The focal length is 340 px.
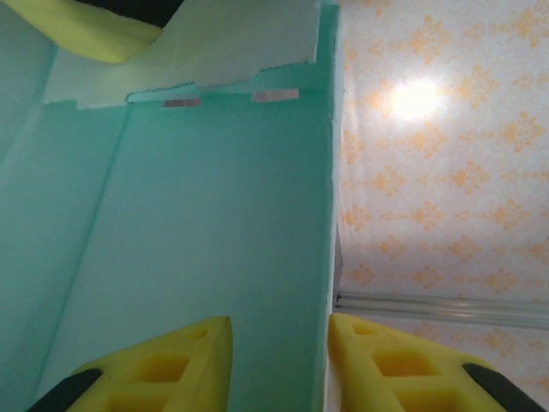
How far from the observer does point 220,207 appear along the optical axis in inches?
6.08

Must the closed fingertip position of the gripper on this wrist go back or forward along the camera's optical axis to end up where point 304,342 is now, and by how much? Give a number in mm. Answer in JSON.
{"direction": "forward", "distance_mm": 23}

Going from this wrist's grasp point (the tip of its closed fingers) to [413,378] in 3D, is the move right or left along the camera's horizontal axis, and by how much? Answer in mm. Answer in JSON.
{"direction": "right", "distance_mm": 24}

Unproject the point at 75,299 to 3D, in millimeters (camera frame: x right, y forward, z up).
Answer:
(-89, 145, -42)

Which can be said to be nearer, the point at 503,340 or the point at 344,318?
the point at 344,318

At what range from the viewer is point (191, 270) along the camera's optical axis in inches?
5.64

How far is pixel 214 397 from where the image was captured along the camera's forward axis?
7.1 centimetres

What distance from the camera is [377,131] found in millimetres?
537

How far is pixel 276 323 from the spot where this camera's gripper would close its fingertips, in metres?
0.032

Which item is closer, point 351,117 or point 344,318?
point 344,318

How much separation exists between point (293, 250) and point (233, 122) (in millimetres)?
77

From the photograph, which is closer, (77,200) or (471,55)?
(77,200)

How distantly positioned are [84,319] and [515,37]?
544 millimetres

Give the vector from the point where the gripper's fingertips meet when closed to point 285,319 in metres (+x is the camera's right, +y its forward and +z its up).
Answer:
(0.002, 0.030, -0.008)

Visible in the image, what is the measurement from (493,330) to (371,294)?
227mm

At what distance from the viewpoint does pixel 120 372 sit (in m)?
0.063

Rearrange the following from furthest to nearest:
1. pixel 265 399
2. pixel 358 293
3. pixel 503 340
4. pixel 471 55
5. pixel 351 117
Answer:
pixel 358 293 → pixel 503 340 → pixel 351 117 → pixel 471 55 → pixel 265 399

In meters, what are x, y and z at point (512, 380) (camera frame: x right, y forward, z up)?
(0.377, 0.534, -0.285)

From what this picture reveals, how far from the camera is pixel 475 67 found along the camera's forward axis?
45.3cm

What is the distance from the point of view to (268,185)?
15.4 cm

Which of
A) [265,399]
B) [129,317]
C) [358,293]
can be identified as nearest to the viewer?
[265,399]

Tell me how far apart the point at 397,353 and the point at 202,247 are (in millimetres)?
97

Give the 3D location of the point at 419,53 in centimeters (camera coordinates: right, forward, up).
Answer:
(19.7, 46.4, 20.8)

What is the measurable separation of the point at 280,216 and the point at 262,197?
0.52 inches

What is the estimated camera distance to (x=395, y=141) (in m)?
0.536

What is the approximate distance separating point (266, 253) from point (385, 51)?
439 millimetres

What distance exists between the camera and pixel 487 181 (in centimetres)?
52.8
